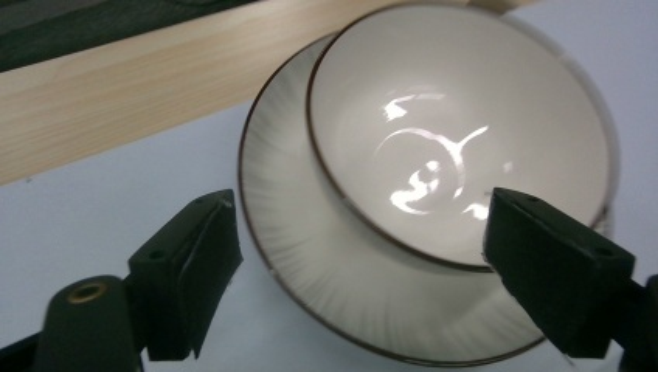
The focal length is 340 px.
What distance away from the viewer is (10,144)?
0.208 meters

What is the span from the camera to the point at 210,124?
7.79 inches

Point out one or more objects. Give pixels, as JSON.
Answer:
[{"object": "bowl", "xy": [466, 132]}]

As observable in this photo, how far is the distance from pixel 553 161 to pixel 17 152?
297 millimetres

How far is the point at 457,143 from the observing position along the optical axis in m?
0.185

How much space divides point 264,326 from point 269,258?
0.040 metres

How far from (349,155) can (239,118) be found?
0.070 meters

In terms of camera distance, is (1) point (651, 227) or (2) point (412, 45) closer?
(2) point (412, 45)

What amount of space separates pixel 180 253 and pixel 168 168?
0.131 meters

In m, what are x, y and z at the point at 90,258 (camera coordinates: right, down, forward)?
(-0.116, 0.035, 0.163)

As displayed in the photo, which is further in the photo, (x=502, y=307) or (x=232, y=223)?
(x=502, y=307)

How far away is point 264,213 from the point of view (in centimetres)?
15.5

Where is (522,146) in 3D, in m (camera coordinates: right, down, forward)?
(0.091, -0.019, 0.159)

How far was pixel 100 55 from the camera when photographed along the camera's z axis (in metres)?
0.241

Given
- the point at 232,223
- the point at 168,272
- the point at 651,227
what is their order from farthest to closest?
the point at 651,227 > the point at 232,223 > the point at 168,272

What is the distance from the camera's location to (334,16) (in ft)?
0.891

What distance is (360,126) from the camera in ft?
0.635

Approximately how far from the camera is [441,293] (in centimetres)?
16.3
